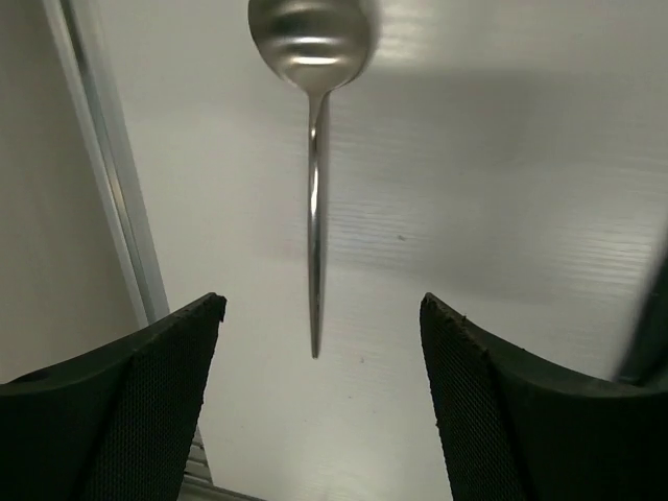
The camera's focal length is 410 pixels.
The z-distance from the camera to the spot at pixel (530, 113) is 17 cm.
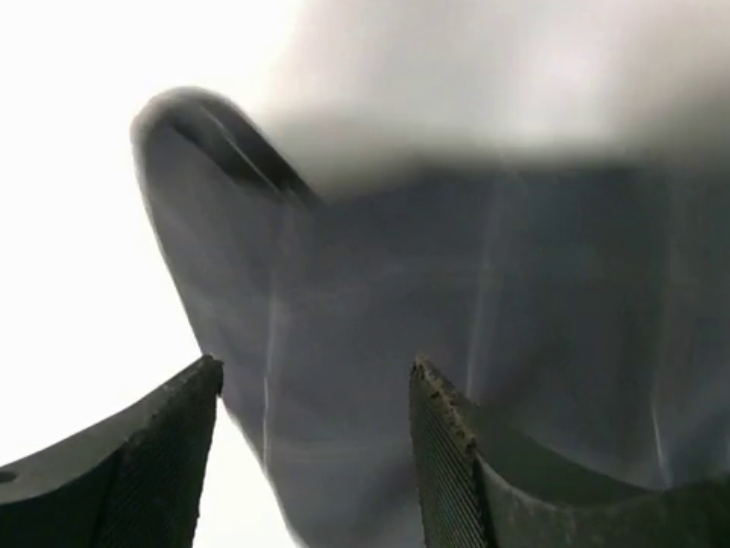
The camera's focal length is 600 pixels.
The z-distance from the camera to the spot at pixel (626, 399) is 29 cm.
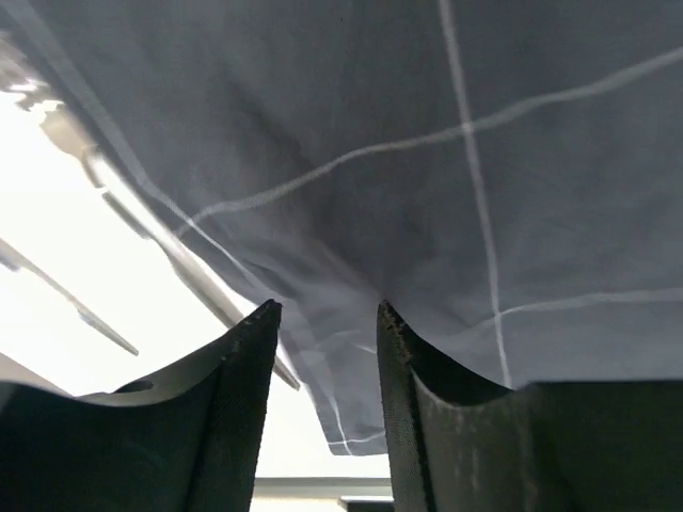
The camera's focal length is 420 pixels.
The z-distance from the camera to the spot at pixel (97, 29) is 12 cm.
